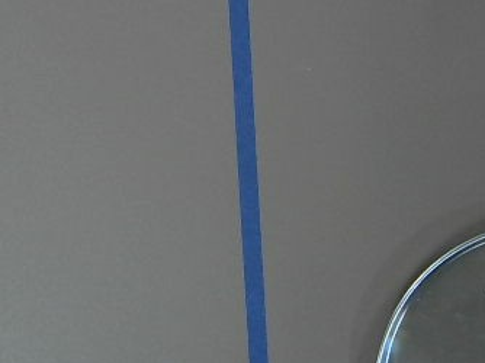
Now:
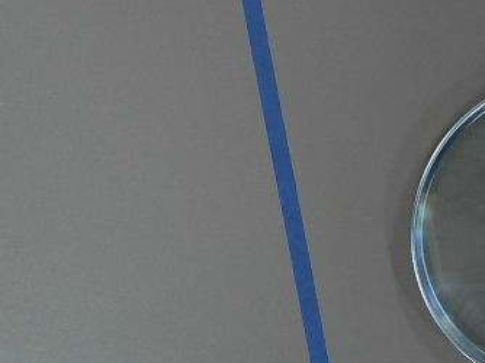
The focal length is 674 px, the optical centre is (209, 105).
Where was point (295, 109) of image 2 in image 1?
[274, 221]
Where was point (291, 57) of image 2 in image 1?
[276, 167]
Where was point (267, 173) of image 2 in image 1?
[236, 283]
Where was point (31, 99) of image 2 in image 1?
[0, 173]
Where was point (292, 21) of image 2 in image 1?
[283, 130]
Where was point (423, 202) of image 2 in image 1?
[392, 335]
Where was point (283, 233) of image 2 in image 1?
[245, 346]
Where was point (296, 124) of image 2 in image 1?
[273, 236]
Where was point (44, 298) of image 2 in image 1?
out of view
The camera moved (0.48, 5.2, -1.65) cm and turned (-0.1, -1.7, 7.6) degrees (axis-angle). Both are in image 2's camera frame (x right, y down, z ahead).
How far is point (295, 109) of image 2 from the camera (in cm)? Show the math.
In image 1: (274, 221)
Lens distortion: small
Corrected for the turn = (274, 221) rotated by (0.1, 1.7, -7.6) degrees = (309, 209)
Parallax in y = 209 - 109 = 100 px
Pixels from centre = 209 - 105 = 104 px
Depth = (focal length * move down - pixels from centre * move ahead) / parallax = (674 * 5.2 - 104 * (-1.65)) / 100 = (3504.8 - (-171.6)) / 100 = 3676.4 / 100 = 36.8 cm
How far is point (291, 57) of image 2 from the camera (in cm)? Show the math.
In image 1: (276, 167)
Lens distortion: small
Corrected for the turn = (276, 167) rotated by (0.1, 1.7, -7.6) degrees = (304, 155)
Parallax in y = 155 - 57 = 98 px
Pixels from centre = 155 - 105 = 50 px
Depth = (focal length * move down - pixels from centre * move ahead) / parallax = (674 * 5.2 - 50 * (-1.65)) / 98 = (3504.8 - (-82.5)) / 98 = 3587.3 / 98 = 36.6 cm
